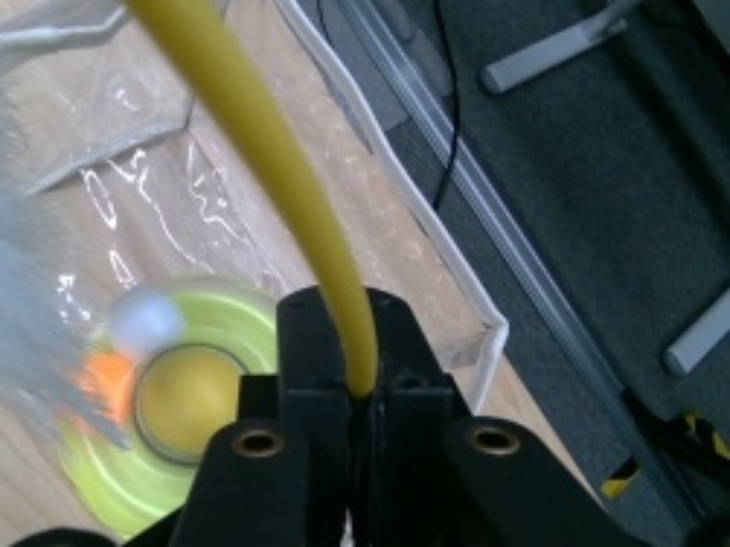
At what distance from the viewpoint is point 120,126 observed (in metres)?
0.452

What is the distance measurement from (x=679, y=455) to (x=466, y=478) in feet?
5.098

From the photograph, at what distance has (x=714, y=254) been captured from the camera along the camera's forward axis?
173.9cm

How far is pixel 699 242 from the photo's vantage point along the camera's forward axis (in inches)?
67.93

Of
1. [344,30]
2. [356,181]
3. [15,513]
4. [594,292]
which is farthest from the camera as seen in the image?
[594,292]

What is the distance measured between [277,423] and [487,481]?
0.025 meters

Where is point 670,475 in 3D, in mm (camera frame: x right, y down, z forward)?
(673, 452, 1481)

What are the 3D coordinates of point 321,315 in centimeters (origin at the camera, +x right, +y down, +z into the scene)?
(-0.8, 0.8, 11.3)

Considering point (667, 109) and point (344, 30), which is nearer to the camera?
point (344, 30)

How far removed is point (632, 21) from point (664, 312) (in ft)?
2.649

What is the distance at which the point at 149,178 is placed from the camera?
451 millimetres

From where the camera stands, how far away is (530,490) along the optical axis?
0.218ft

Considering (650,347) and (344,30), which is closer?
(344,30)

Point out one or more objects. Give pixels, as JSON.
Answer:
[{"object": "disc", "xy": [173, 405]}]

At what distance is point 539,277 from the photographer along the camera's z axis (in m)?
1.457

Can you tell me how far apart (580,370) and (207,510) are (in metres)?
1.508

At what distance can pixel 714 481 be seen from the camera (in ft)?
4.540

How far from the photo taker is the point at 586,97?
1.679 metres
